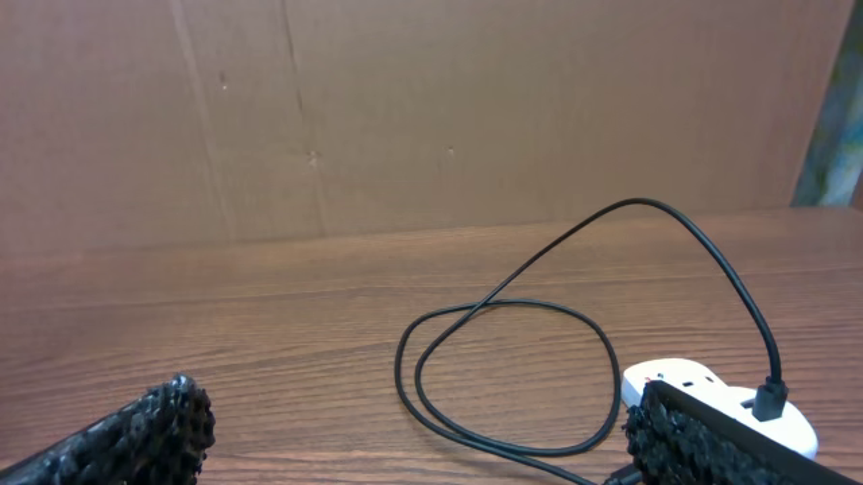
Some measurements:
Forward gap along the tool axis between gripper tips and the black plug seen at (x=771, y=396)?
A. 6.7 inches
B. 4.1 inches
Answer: B.
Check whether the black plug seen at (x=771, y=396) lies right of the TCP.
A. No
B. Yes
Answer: B.
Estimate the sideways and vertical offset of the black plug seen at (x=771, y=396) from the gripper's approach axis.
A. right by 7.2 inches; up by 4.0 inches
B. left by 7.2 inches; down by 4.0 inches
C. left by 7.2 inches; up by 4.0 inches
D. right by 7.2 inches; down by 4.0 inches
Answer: D.
